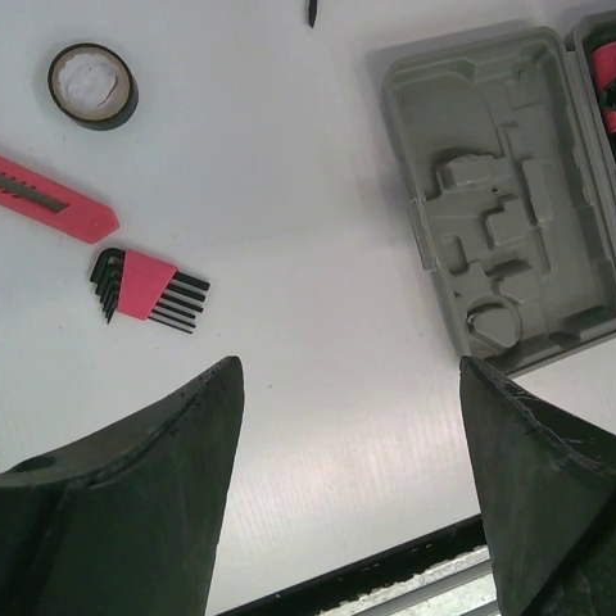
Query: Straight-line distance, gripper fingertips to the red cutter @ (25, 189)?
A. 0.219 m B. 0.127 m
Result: A
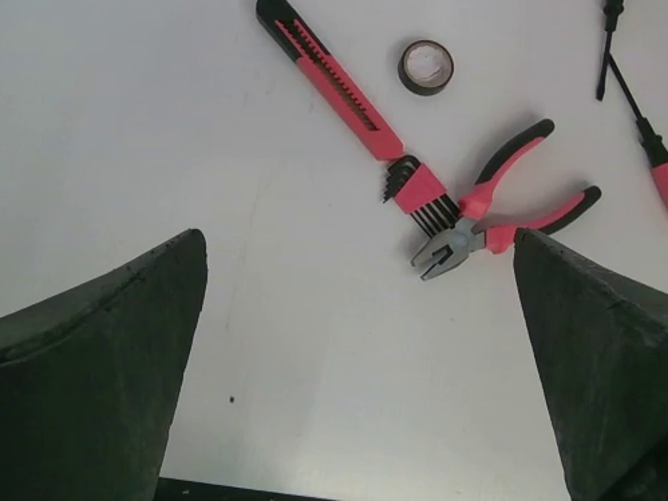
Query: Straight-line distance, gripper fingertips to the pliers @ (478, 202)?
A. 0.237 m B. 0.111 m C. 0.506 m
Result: A
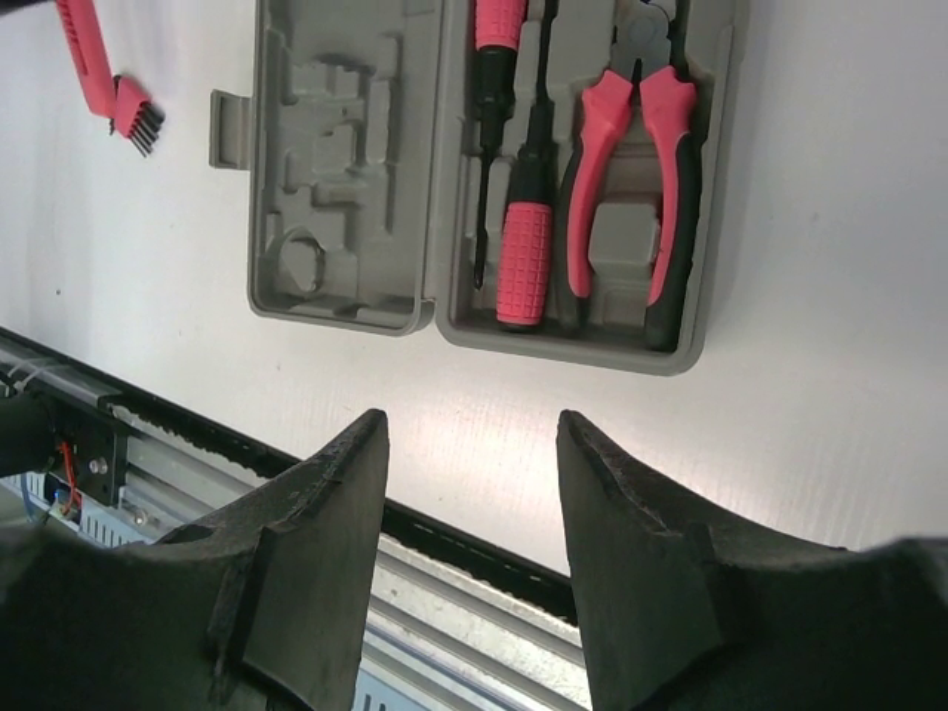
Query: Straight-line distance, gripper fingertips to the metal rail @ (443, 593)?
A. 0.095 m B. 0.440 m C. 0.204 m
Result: C
